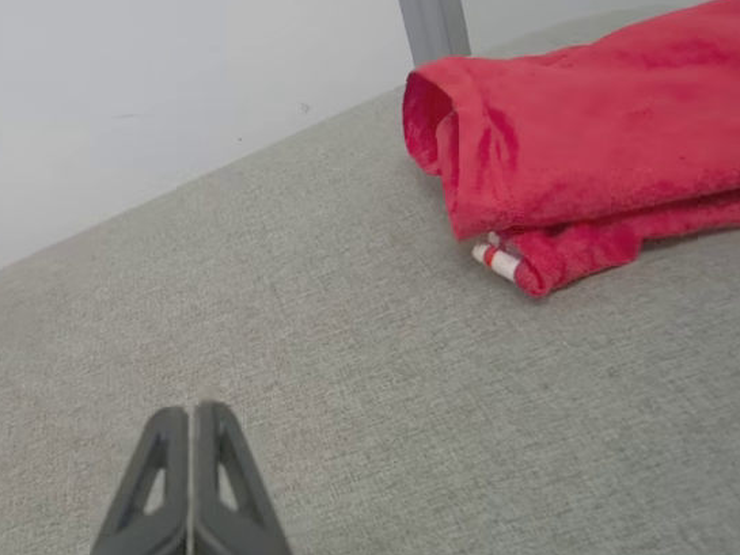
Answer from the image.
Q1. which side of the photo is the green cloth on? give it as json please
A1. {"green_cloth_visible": false, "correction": "the cloth is red, not green", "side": "right"}

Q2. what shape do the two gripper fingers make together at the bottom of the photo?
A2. together they make a rough triangle that narrows toward the tips.

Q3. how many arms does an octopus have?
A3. an octopus has eight arms.

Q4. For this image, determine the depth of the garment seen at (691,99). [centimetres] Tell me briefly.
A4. It's 27.5 cm away.

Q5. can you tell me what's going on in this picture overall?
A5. a gripper with two dark fingers is pointing over a grey, fabric-like surface. a folded red cloth with a small white and red tag lies at the upper right. behind it there's a plain whitish panel with a grey strip.

